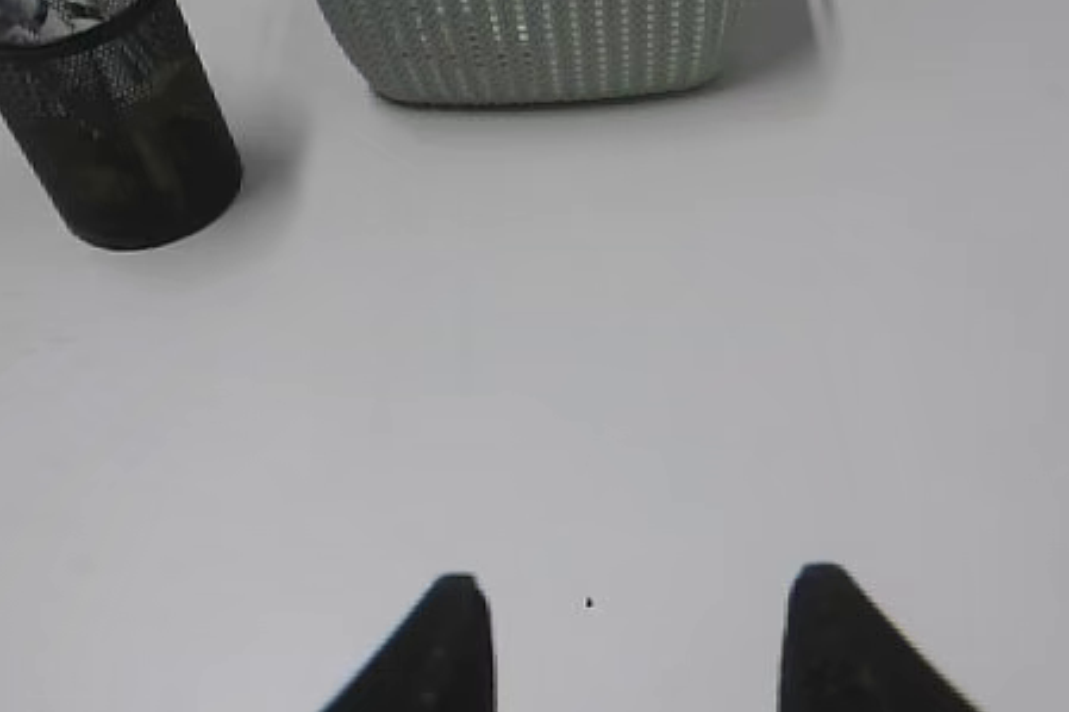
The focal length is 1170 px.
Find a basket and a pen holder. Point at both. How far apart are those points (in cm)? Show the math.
Basket: pixel (527, 1), depth ≈ 47.3 cm
Pen holder: pixel (101, 98), depth ≈ 42.9 cm
Difference in the image plane ≈ 15.9 cm
Depth difference = 47.3 - 42.9 = 4.4 cm
Distance = √(difference in the image plane² + depth difference²) = √(15.9² + 4.4²) = 16.5 cm
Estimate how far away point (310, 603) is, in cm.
37.1
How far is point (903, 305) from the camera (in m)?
0.436
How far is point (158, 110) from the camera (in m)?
0.444
